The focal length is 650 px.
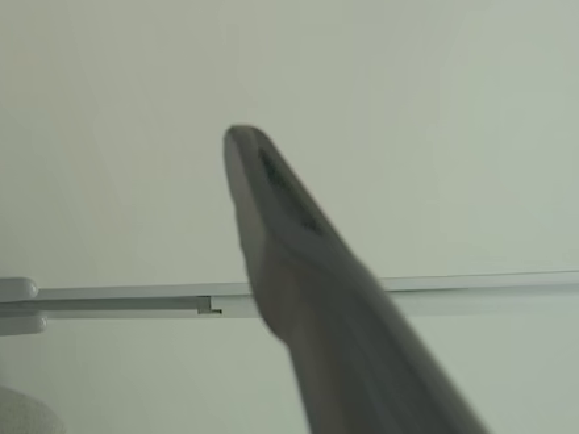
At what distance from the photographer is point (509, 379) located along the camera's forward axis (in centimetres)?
112.6

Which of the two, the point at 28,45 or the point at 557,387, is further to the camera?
the point at 557,387

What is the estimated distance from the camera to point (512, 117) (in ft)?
2.614

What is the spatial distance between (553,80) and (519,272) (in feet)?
0.993

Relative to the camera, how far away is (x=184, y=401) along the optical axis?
1.117 meters

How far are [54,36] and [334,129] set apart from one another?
0.339m

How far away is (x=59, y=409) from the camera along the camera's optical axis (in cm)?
111.3

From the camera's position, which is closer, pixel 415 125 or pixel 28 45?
pixel 28 45

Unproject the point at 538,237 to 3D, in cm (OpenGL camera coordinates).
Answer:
(30.8, -1.9, -93.4)

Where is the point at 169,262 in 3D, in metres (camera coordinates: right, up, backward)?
(-0.164, -0.063, -0.899)

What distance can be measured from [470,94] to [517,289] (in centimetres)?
33.9

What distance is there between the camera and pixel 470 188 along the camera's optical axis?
0.864 m

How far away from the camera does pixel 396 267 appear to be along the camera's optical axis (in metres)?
0.947

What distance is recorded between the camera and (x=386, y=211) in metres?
0.874

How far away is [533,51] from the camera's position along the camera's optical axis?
74.0 centimetres

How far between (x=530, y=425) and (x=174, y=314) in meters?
0.618

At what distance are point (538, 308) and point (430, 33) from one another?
478mm

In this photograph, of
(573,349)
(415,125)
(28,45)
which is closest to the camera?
(28,45)

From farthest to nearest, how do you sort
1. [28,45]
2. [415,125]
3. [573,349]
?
[573,349]
[415,125]
[28,45]

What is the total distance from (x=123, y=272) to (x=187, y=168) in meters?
0.207

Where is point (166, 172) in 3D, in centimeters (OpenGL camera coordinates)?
(-14.9, 5.2, -79.0)

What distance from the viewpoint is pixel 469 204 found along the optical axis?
2.894 ft
